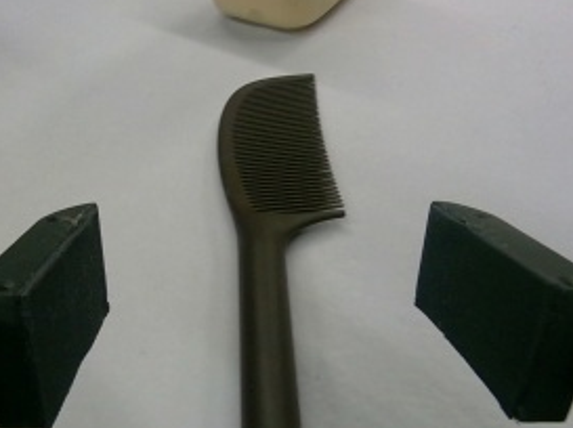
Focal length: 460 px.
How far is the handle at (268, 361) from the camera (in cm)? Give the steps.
True size ≈ 1.6 cm
Edge pixels: (241, 363), (292, 361)
Size in pixels = √((292 − 241)² + (363 − 361)²) = 51 px
Distance from the camera = focal length × true size / size in pixels = 460 × 1.6 / 51 = 14.4 cm
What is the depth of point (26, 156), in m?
0.26
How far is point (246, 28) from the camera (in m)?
0.29
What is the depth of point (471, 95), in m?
0.22
